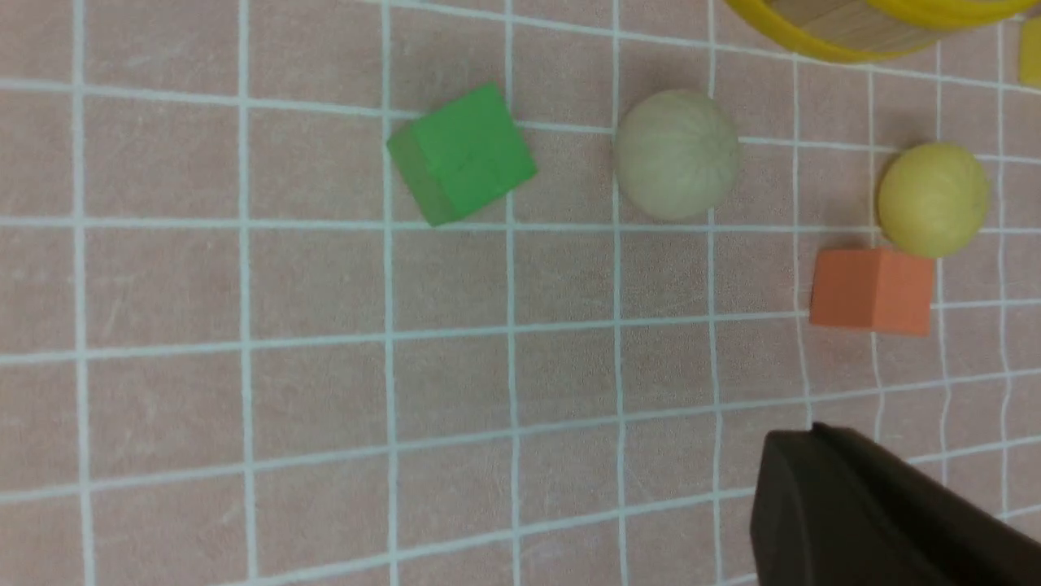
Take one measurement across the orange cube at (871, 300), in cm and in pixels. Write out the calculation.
Actual size ≈ 3.5 cm
Edges: (868, 329), (877, 248)
Size in pixels = √((877 − 868)² + (329 − 248)²) = 81 px
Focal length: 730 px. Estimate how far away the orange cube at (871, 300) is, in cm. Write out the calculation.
Depth = focal length × actual size / size in pixels = 730 × 3.5 / 81 = 31.5 cm
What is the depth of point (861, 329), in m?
0.329
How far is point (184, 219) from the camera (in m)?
0.243
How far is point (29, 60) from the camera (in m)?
0.225
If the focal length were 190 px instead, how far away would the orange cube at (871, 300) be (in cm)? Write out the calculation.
Depth = focal length × actual size / size in pixels = 190 × 3.5 / 81 = 8.2 cm
